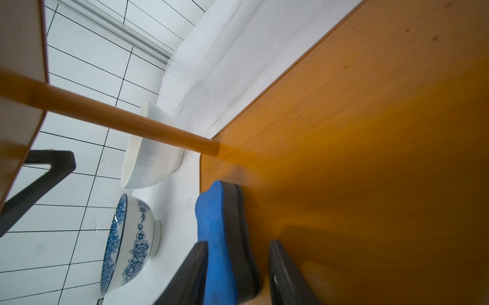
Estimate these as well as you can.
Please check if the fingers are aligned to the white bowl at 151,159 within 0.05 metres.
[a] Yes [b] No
[b]

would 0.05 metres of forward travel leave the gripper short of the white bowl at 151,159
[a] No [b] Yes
[b]

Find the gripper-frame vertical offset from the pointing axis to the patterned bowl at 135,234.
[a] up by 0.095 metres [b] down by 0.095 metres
[b]

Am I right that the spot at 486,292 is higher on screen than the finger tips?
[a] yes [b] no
[b]

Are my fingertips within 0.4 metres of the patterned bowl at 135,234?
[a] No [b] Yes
[b]

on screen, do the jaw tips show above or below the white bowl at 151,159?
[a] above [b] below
[b]

